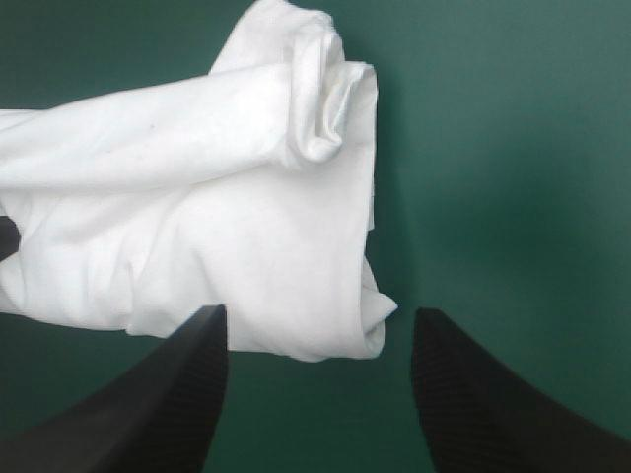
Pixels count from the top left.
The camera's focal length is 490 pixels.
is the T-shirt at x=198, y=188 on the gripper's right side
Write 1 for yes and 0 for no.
0
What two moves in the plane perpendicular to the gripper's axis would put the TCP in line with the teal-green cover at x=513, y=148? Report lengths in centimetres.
Right 8.2 centimetres, up 2.7 centimetres
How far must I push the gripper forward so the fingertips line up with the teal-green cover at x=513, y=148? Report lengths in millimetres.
Around 98 millimetres
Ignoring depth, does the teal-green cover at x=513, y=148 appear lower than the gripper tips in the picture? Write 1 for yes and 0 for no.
0
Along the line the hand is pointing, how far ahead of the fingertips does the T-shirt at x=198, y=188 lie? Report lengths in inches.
Around 4.9 inches
